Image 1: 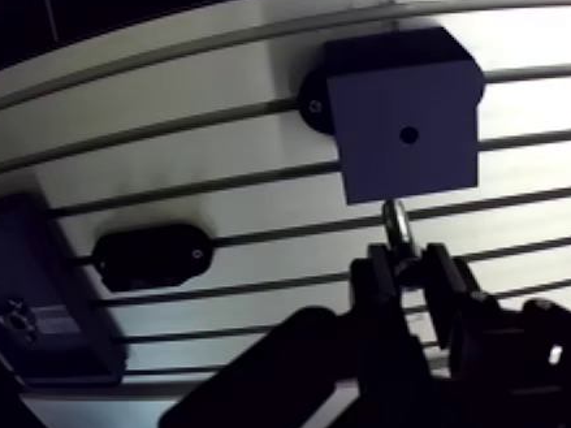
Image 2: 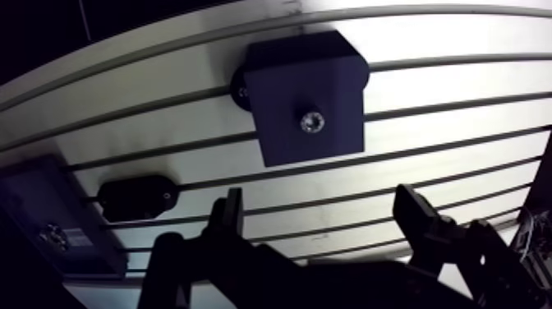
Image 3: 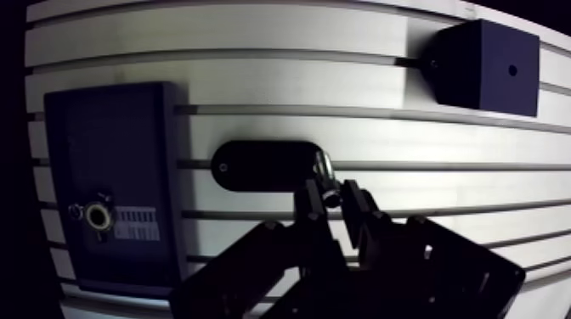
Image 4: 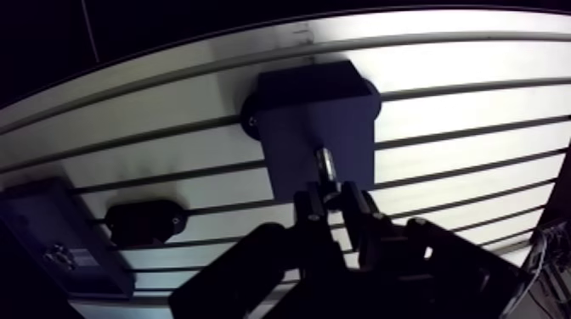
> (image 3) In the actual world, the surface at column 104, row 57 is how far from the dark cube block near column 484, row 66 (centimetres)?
Approximately 33.4 cm
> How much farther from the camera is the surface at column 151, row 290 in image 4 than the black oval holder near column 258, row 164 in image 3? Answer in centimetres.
16.5 cm
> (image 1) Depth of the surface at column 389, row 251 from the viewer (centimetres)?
Approximately 16.7 cm
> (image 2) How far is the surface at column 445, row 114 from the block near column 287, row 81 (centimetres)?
Approximately 19.4 cm
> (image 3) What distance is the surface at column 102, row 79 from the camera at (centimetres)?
Approximately 27.2 cm
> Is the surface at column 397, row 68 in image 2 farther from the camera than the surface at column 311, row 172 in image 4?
Yes
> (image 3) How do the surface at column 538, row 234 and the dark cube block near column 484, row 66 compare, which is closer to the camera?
The dark cube block near column 484, row 66
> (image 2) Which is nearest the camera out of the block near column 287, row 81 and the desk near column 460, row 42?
The block
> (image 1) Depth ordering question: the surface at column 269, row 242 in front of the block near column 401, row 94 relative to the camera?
No
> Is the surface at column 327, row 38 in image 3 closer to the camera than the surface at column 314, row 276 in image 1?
Yes
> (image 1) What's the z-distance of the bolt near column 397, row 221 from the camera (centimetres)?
Approximately 19.1 cm
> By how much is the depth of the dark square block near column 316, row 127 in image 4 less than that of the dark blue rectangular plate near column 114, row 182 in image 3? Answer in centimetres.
8.6 cm
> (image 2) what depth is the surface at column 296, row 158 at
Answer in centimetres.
Approximately 22.6 cm
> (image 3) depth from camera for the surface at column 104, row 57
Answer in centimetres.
Approximately 27.1 cm
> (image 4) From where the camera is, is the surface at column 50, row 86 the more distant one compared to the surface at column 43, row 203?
No
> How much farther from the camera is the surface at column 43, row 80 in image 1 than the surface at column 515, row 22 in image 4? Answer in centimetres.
9.4 cm
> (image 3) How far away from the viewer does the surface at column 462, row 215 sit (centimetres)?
Approximately 31.5 cm
